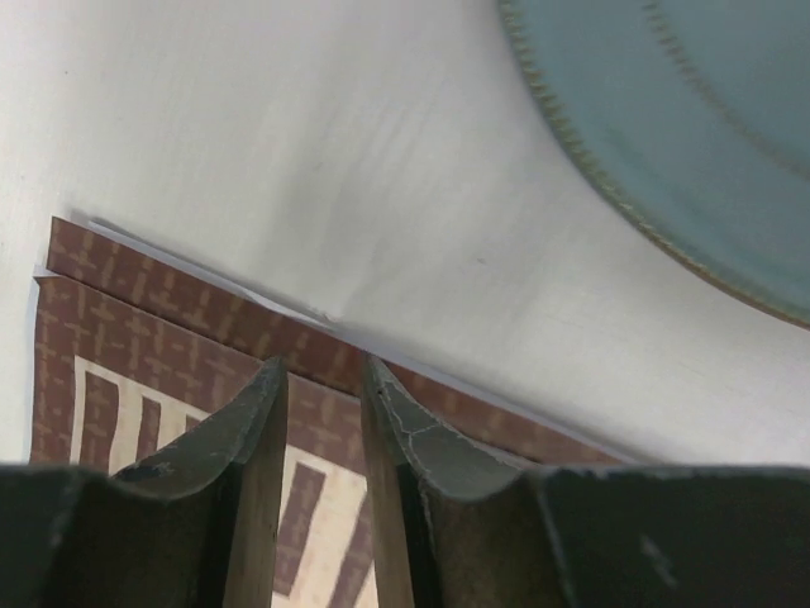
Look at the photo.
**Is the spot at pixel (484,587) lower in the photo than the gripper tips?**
yes

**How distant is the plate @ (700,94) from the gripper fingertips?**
10.8 centimeters

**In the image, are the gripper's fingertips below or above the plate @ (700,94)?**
below

